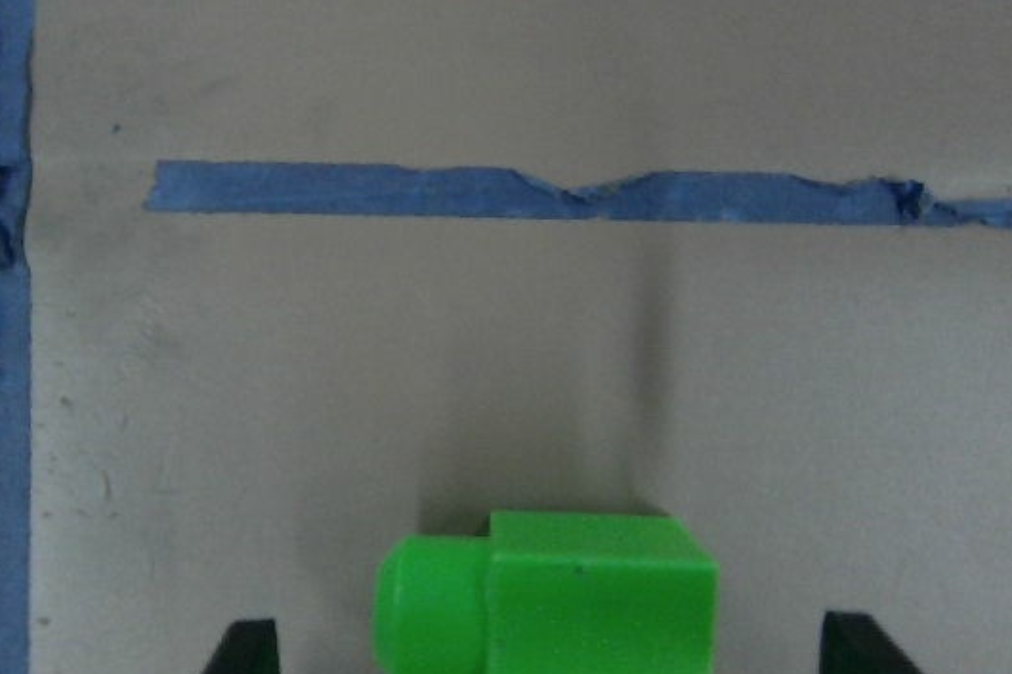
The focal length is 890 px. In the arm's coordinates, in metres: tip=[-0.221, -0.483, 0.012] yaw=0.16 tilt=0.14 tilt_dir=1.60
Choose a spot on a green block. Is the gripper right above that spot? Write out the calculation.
Green block: at (583, 640)
Spot straight below the gripper: (544, 636)
Error right in the image ≈ 0.005 m
Error up in the image ≈ 0.004 m
Image right, in the arm's axes = (cos(yaw), sin(yaw)) = (cos(0.16), sin(0.16)) = (0.987, 0.159)
Image up, in the arm's axes = (-sin(yaw), cos(yaw)) = (-0.159, 0.987)
Move = error right × image right + error up × image up = 0.005 × (0.987, 0.159) + 0.004 × (-0.159, 0.987) = (0.004, 0.005) m
Goal = tip + move = (-0.221, -0.483) + (0.004, 0.005) = (-0.217, -0.478) m
Distance to move = √(0.004² + 0.005²) = 0.006 m
Lined up (within 0.02 m)? 0.006 < 0.02, so yes
